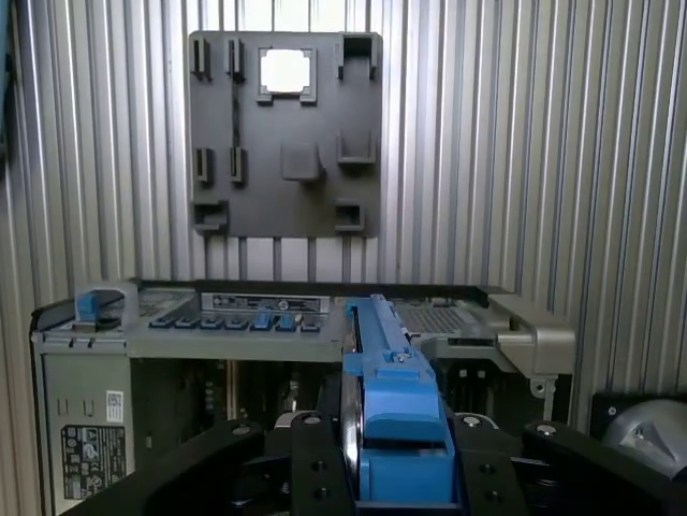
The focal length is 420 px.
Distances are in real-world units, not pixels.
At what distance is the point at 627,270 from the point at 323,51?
42.3 cm

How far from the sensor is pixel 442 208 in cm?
47.1

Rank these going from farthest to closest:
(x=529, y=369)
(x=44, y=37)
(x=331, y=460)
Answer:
(x=44, y=37), (x=529, y=369), (x=331, y=460)

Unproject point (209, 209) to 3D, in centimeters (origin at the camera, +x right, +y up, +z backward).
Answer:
(-14.4, 5.4, -44.4)

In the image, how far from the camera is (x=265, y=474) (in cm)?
9.5

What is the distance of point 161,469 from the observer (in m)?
0.082

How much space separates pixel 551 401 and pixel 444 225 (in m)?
0.215

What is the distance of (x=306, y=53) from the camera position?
434 millimetres

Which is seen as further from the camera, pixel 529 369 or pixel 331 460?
pixel 529 369

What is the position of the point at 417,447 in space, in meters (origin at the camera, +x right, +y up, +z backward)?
(0.017, -0.043, -0.097)

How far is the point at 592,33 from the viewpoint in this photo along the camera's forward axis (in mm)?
452

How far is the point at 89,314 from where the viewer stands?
319mm

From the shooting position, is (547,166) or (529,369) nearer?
(529,369)

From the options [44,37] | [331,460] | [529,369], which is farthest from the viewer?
[44,37]

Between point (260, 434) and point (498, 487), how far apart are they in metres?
0.052

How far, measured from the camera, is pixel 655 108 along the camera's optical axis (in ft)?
1.519

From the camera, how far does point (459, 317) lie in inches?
15.44

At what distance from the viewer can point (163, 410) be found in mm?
385

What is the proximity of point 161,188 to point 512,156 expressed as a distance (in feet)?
1.288

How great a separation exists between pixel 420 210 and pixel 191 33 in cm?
30.9

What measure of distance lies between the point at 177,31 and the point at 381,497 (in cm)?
49.9

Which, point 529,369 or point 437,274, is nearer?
point 529,369

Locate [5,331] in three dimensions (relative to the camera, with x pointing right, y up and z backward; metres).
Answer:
(-0.396, -0.083, -0.485)
